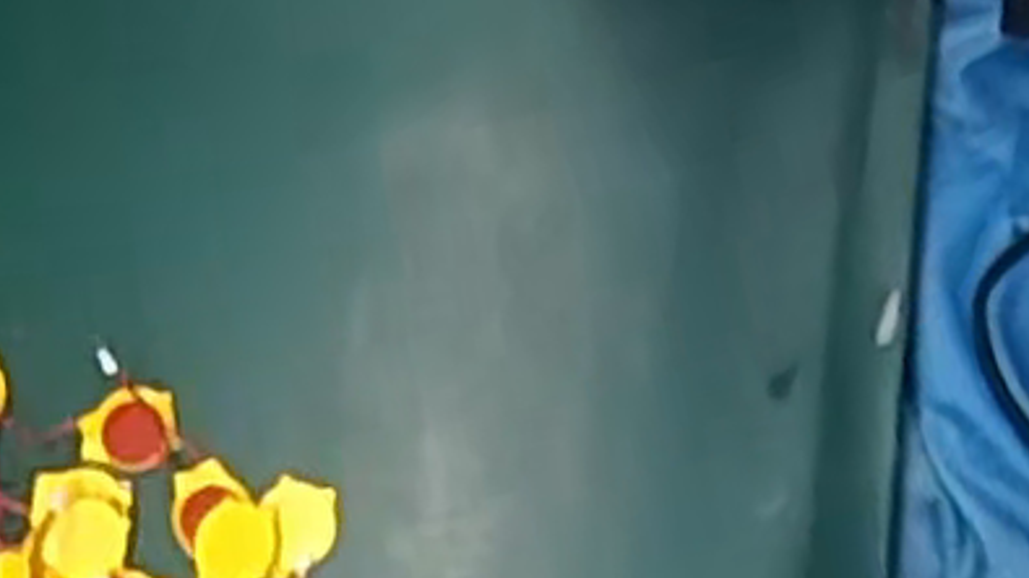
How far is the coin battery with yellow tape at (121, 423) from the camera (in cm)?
43.6
